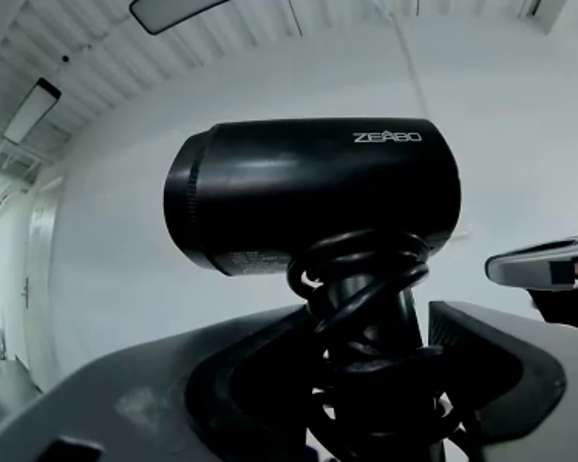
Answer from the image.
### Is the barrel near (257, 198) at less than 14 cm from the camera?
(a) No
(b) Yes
(b)

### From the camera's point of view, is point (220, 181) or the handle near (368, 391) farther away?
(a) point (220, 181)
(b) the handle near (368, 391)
(a)

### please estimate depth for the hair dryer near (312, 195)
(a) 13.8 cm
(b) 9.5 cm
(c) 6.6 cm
(b)

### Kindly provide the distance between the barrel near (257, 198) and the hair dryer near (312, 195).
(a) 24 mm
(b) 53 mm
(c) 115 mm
(a)

